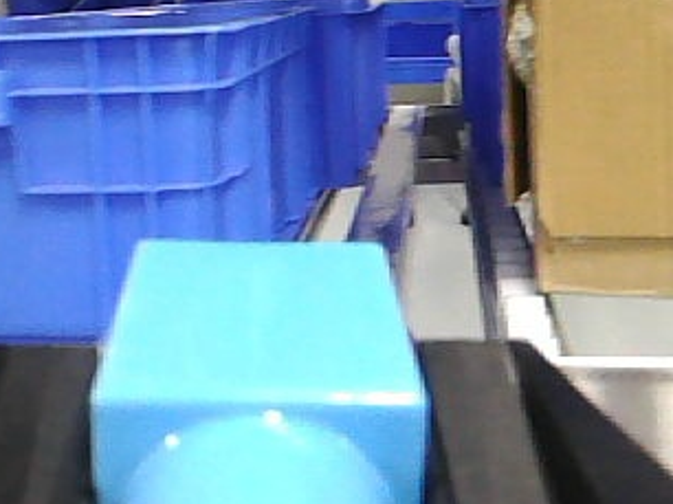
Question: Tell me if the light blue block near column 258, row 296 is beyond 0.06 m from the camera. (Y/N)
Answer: Y.

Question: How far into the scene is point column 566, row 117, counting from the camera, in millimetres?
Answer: 587 mm.

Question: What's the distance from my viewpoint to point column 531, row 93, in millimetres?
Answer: 597 mm.

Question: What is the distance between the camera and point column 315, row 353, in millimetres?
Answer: 100 mm.

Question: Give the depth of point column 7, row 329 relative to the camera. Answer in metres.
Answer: 0.552 m.

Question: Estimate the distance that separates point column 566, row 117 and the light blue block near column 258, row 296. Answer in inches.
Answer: 19.8 in.

